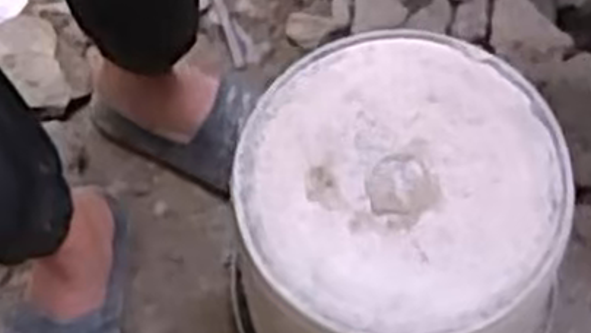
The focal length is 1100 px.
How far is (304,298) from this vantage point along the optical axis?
806mm

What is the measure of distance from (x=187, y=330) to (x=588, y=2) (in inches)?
23.40

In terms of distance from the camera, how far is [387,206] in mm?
835

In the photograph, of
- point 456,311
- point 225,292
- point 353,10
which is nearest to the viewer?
point 456,311

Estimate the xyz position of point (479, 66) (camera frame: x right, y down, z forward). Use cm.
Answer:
(14.4, -7.8, 86.4)

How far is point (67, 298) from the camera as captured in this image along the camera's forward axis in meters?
1.08

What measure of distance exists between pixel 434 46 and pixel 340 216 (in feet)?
0.53

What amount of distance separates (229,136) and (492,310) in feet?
1.52

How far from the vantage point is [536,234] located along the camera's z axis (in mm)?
813

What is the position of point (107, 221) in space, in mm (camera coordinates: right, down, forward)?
(-197, 57, 1143)

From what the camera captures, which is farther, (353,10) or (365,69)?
(353,10)

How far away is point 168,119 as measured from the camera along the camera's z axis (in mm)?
1146

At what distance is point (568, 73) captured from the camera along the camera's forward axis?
4.033 feet

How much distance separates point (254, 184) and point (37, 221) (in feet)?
0.73

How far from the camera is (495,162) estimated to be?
83.6 cm

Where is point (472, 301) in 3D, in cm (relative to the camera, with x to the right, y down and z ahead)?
(12.8, 9.8, 80.0)

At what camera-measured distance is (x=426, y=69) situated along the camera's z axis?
86.7cm

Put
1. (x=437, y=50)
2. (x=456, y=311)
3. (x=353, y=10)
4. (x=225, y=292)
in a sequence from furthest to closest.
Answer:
(x=353, y=10), (x=225, y=292), (x=437, y=50), (x=456, y=311)

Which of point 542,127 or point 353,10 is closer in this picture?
point 542,127

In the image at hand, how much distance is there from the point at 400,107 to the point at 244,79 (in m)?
0.44

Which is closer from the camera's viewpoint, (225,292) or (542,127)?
(542,127)

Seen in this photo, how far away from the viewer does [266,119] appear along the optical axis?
2.814ft

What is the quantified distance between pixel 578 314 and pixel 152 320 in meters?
0.44
